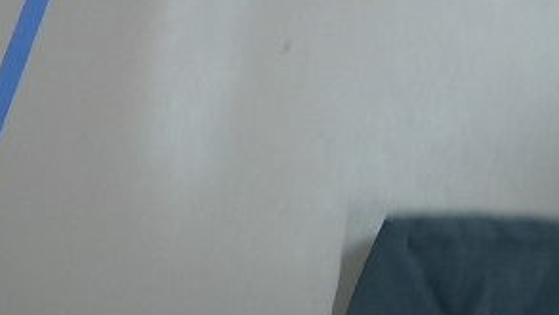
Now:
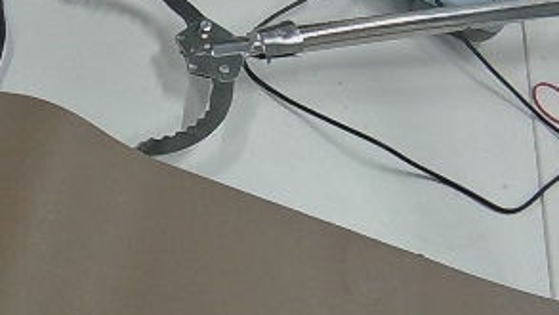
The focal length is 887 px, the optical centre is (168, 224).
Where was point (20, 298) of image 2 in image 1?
out of view
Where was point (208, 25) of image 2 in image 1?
out of view
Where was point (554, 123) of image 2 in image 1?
out of view
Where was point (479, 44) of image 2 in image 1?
out of view
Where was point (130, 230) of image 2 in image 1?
out of view
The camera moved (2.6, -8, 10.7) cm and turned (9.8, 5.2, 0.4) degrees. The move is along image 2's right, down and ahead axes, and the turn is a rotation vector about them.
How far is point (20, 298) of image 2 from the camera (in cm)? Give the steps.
Match in image 1: out of view, so can't triangulate
Estimated depth: about 34.5 cm
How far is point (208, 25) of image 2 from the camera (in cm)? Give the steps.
Match in image 1: out of view, so can't triangulate
Estimated depth: about 59.1 cm
